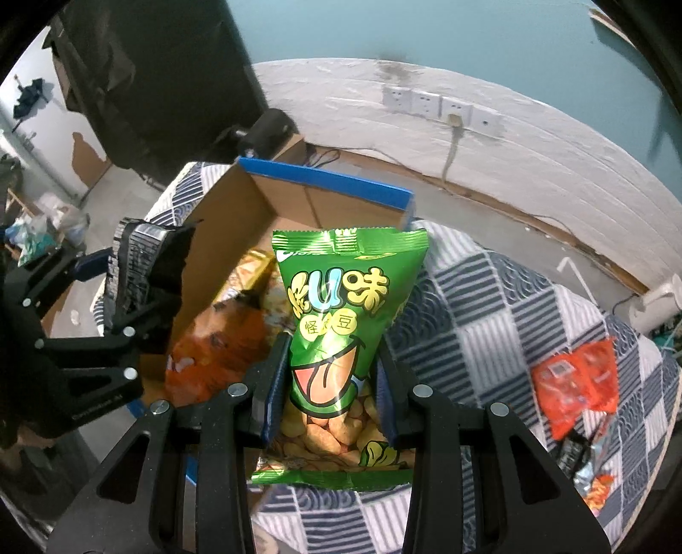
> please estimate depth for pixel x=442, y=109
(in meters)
0.566 meters
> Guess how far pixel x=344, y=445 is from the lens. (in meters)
0.084 meters
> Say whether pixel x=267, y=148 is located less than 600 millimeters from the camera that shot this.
No
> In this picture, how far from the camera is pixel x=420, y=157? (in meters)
0.765 meters
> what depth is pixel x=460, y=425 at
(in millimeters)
63 millimeters
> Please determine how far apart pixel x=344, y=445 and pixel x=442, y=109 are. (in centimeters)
77.0 centimeters
